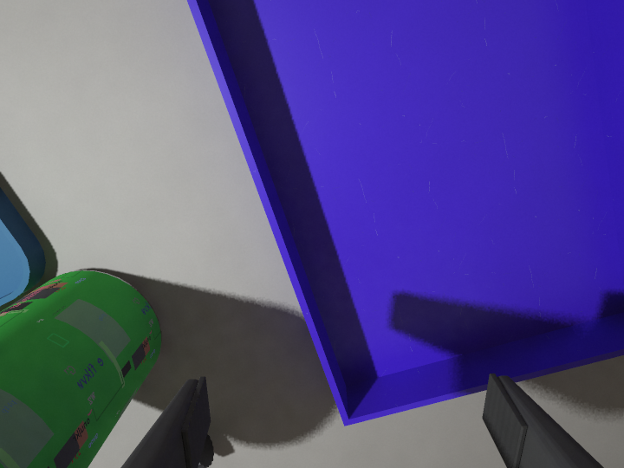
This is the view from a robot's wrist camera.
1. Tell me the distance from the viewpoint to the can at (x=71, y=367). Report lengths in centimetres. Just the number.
14.8
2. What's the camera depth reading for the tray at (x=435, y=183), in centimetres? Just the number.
18.9
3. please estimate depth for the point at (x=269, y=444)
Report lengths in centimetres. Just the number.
23.5
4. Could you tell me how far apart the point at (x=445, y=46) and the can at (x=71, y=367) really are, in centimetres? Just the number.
18.5
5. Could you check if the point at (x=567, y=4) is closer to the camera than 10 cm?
no
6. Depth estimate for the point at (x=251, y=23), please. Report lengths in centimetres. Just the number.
17.2
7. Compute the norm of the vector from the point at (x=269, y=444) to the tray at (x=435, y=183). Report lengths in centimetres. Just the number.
16.5
